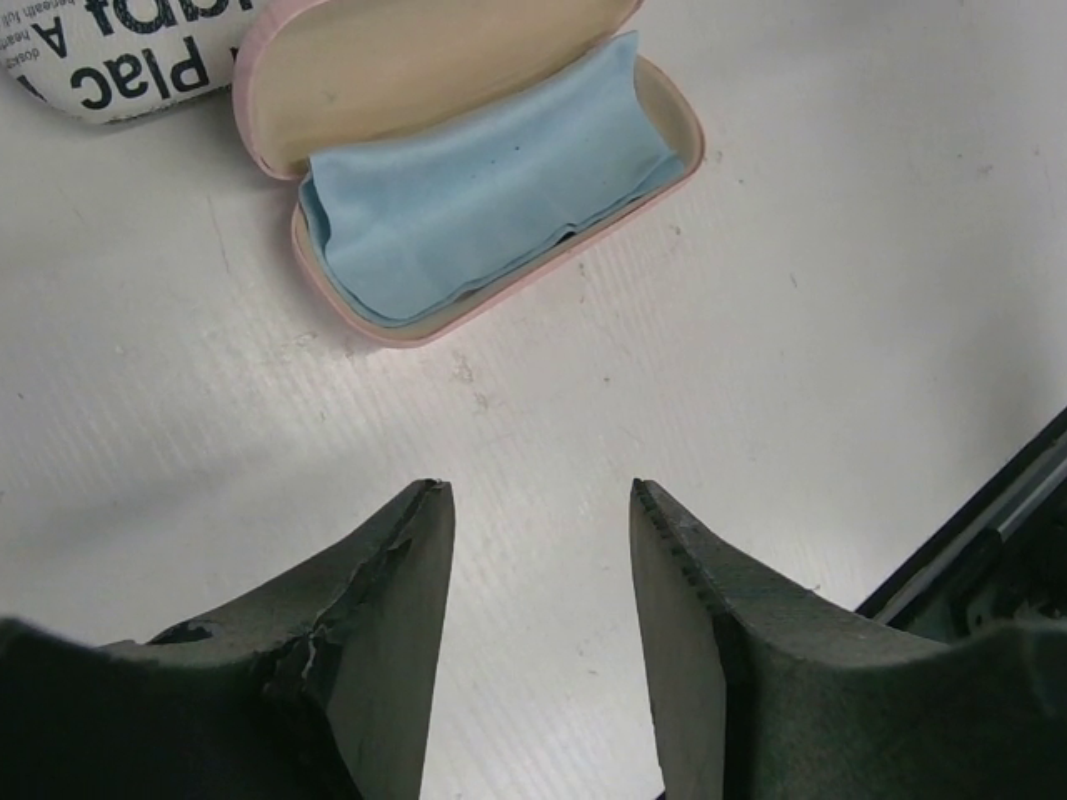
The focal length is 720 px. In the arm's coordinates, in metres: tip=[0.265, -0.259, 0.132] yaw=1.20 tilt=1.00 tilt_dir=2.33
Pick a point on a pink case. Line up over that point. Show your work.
Pink case: pixel (362, 70)
Where the gripper would land: (376, 475)
Gap right in the picture ≈ -0.019 m
Gap up in the picture ≈ 0.117 m
Picture right, in the arm's axes = (cos(yaw), sin(yaw)) = (cos(1.20), sin(1.20)) = (0.362, 0.932)
Picture up, in the arm's axes = (-sin(yaw), cos(yaw)) = (-0.932, 0.362)
Move = gap right * picture right + gap up * picture up = -0.019 * (0.362, 0.932) + 0.117 * (-0.932, 0.362) = (-0.116, 0.025) m
Goal = tip + move = (0.265, -0.259) + (-0.116, 0.025) = (0.149, -0.234) m
Distance to move = sqrt((-0.116)^2 + 0.025^2) = 0.119 m
Lined up to begin with (within 0.02 m)? 0.119 >= 0.02, so no
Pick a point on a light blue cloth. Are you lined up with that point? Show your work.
Light blue cloth: pixel (435, 207)
Where the gripper would land: (376, 475)
Gap right in the picture ≈ 0.015 m
Gap up in the picture ≈ 0.089 m
Picture right, in the arm's axes = (cos(yaw), sin(yaw)) = (cos(1.20), sin(1.20)) = (0.362, 0.932)
Picture up, in the arm's axes = (-sin(yaw), cos(yaw)) = (-0.932, 0.362)
Move = gap right * picture right + gap up * picture up = 0.015 * (0.362, 0.932) + 0.089 * (-0.932, 0.362) = (-0.078, 0.046) m
Goal = tip + move = (0.265, -0.259) + (-0.078, 0.046) = (0.187, -0.213) m
Distance to move = sqrt((-0.078)^2 + 0.046^2) = 0.091 m
Lined up (within 0.02 m)? 0.091 >= 0.02, so no
